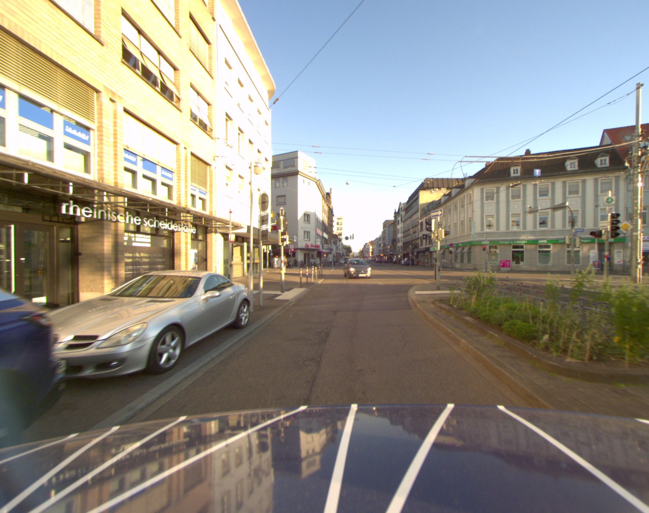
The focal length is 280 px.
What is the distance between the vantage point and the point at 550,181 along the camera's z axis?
31114 millimetres

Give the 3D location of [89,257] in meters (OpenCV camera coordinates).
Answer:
(-6.80, 0.06, 9.16)

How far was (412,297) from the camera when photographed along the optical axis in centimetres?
1068

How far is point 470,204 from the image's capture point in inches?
1470

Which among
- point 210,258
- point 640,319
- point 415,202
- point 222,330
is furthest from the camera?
point 415,202

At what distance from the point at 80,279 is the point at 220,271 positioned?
23.8ft

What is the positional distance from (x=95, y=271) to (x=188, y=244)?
4.51m

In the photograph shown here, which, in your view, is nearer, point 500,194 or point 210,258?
point 210,258

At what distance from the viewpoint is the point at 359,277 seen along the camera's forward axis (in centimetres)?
2220

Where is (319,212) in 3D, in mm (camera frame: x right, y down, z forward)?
(-740, -8806, 58558)

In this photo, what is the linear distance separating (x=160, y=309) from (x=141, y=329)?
636mm

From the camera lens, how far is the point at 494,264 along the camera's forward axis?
3404 cm

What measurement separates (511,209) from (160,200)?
36617 mm

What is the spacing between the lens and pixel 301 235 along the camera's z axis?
164 feet

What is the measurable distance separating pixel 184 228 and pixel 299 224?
36633mm

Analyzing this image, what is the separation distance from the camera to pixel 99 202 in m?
9.11

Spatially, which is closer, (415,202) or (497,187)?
(497,187)

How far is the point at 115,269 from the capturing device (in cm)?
968

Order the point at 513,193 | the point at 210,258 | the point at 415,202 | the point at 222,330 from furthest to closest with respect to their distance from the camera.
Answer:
the point at 415,202 > the point at 513,193 > the point at 210,258 > the point at 222,330

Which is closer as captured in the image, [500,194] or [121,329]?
[121,329]

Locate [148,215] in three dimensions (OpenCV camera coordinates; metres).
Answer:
(-6.18, -1.45, 10.95)

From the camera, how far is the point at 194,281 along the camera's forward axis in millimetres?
5587

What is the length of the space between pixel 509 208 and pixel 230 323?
124 feet
